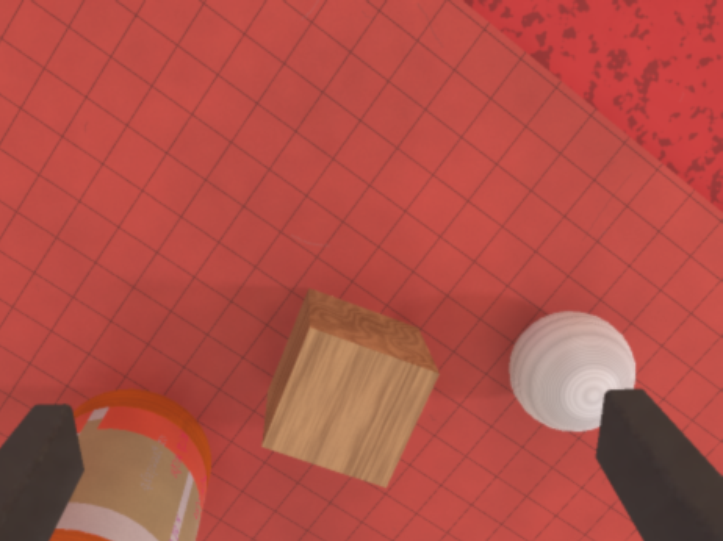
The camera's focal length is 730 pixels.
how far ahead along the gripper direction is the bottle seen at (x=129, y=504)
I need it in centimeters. about 4.2 centimeters
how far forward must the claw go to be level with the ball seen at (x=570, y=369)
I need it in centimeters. about 7.9 centimeters
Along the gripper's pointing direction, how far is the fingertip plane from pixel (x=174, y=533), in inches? about 1.8 inches
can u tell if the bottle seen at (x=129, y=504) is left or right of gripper left
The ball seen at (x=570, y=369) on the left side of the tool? no
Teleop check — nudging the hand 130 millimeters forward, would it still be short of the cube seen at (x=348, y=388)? no
